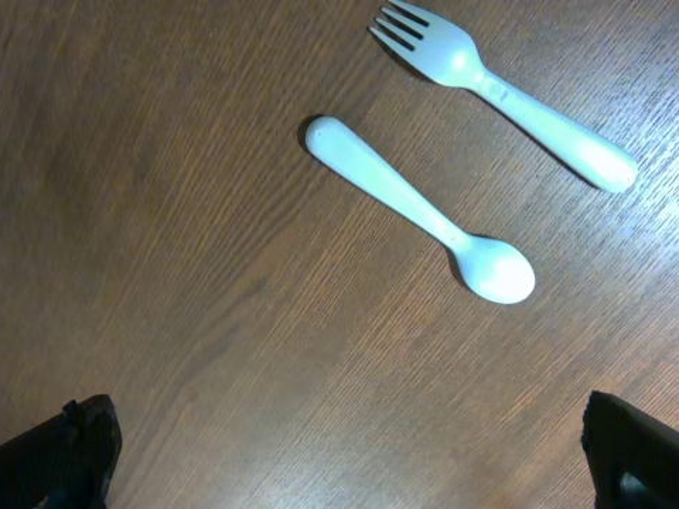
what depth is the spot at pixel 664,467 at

6.8 cm

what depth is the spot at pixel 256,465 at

32.1 cm

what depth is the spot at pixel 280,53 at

23.0 cm

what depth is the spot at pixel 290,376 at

29.6 cm

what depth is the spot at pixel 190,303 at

27.8 cm

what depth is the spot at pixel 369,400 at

30.1 cm

